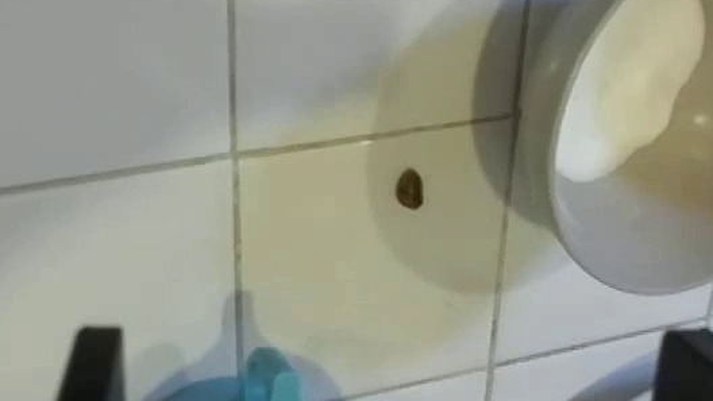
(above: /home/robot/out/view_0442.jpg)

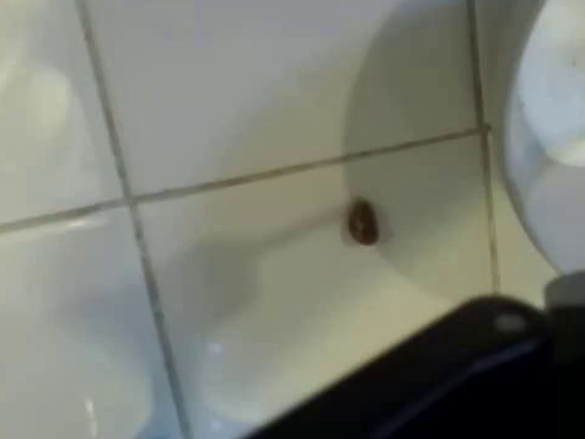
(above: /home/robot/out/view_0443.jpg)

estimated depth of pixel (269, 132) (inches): 11
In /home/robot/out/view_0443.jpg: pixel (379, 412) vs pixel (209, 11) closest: pixel (379, 412)
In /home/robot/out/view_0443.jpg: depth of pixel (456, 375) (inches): 4
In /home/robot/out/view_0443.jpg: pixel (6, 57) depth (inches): 10
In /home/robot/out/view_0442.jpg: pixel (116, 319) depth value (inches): 13
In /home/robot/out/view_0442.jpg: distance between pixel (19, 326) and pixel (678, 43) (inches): 10
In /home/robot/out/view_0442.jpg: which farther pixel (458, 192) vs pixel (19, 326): pixel (458, 192)
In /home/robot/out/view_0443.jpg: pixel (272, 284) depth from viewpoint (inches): 12
